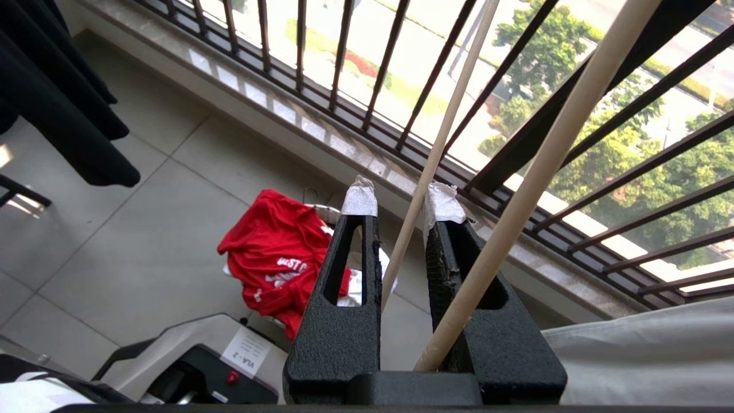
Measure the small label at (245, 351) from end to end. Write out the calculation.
Real size: about 10.1 cm
Edges: (230, 342), (262, 361)
Apparent size = sqrt((262 - 230)^2 + (361 - 342)^2) = 37 px
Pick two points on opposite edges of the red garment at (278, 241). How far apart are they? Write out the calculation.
Real size: about 31.0 cm
Edges: (249, 307), (296, 201)
Apparent size = sqrt((296 - 249)^2 + (307 - 201)^2) = 116 px
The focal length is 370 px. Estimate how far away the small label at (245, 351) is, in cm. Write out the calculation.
Distance = focal length * real size / apparent size = 370 * 10.1 / 37 = 101.0 cm
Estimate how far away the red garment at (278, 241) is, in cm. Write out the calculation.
Distance = focal length * real size / apparent size = 370 * 31.0 / 116 = 98.9 cm
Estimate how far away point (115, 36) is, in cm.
145.3
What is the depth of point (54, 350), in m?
1.15
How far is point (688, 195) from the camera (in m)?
0.85
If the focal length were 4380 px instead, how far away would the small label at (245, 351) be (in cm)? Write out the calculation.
Distance = focal length * real size / apparent size = 4380 * 10.1 / 37 = 1195.6 cm
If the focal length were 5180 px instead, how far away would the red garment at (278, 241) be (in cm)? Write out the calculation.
Distance = focal length * real size / apparent size = 5180 * 31.0 / 116 = 1384.3 cm
